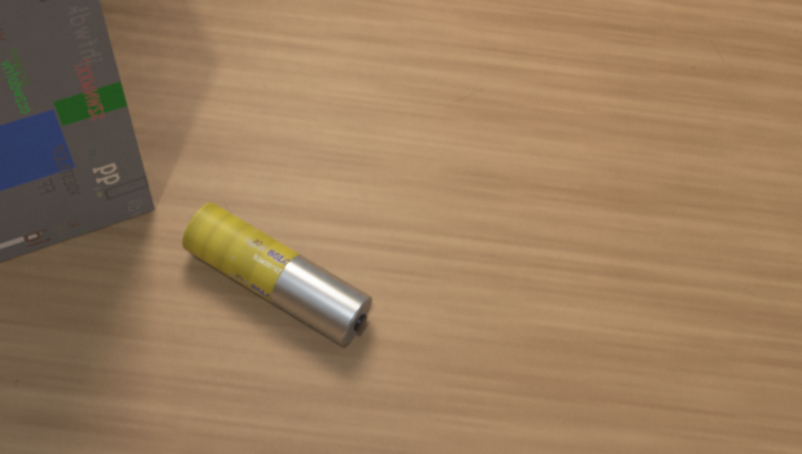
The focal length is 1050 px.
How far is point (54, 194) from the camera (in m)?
0.259
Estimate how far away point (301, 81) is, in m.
0.309
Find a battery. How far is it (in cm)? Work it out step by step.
Position in the image: (277, 272)
Edge pixels: (190, 220), (363, 325)
Size in the image = √((363 - 190)² + (325 - 220)²) = 202 px
Physical size ≈ 5.2 cm
Distance = focal length · physical size / size in the image = 1050 · 5.2 / 202 = 27.0 cm
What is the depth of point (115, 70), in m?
0.231
